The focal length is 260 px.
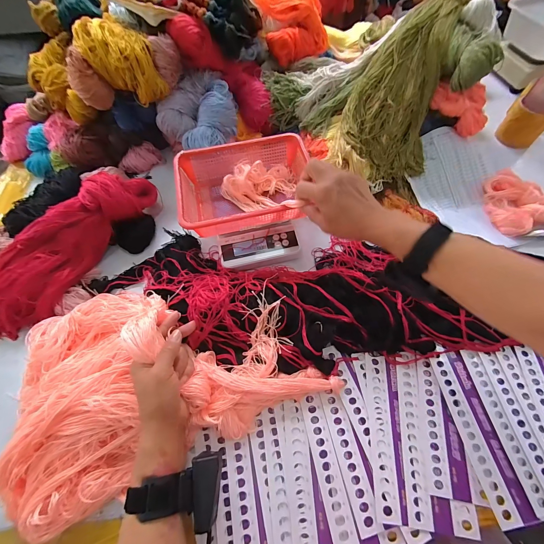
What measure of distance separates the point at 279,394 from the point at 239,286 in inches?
6.78

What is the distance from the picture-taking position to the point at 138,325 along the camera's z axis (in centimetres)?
35.0

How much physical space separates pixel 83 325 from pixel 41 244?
0.171m

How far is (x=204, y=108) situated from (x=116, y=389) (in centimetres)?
53.5

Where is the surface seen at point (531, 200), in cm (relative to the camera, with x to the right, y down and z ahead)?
(53.2, -14.8, 53.7)

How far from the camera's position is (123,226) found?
1.669 feet

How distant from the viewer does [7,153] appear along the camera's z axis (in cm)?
65.4

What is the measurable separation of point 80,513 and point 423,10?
958mm

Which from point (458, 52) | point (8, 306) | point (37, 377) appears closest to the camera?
point (37, 377)

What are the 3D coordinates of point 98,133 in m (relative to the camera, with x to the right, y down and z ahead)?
(-0.393, -0.313, 0.593)

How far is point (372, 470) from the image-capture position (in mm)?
338

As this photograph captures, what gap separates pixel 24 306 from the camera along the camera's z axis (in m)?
0.446

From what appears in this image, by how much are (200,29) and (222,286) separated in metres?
0.514

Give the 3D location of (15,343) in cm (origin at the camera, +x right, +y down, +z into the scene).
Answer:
(-44.5, 12.3, 45.3)

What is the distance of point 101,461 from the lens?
1.122ft

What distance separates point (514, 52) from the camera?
735 millimetres

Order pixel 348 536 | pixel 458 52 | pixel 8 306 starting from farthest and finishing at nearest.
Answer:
pixel 458 52 → pixel 8 306 → pixel 348 536

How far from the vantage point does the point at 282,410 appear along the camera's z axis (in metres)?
0.374

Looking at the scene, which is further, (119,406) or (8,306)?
(8,306)

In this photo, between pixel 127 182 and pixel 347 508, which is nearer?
pixel 347 508

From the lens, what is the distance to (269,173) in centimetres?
52.9

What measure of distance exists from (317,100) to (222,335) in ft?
1.823

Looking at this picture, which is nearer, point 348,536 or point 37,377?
point 348,536
